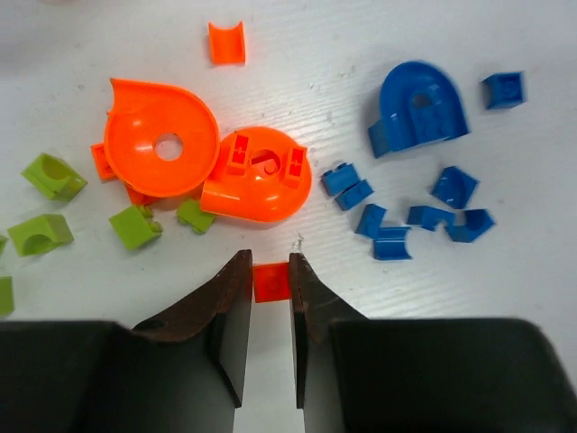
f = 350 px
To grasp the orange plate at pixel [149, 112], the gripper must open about 4.6 cm.
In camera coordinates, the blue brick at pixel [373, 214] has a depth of 16.5 cm.
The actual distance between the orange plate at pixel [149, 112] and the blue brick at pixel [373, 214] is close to 11.0 cm.
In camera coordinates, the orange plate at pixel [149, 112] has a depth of 15.1 cm.
